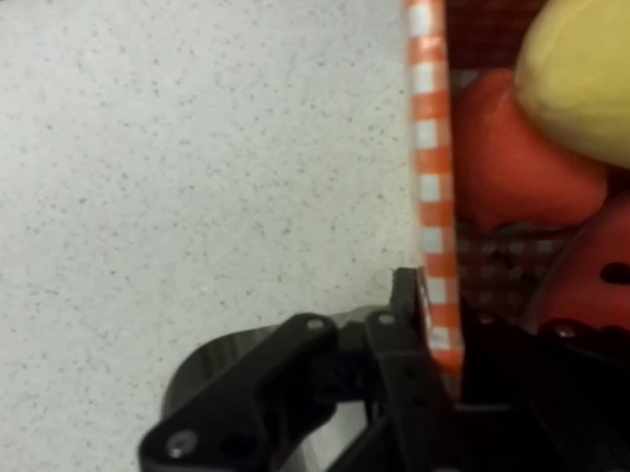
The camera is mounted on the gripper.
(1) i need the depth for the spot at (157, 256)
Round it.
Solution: approx. 0.21 meters
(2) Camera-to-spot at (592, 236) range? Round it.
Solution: approx. 0.15 meters
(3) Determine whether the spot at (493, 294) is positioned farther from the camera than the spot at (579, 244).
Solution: yes
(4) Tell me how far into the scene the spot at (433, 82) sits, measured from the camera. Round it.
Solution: approx. 0.10 meters
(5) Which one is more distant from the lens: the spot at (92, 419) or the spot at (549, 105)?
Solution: the spot at (92, 419)
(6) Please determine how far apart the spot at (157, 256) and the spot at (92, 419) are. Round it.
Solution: approx. 0.08 meters
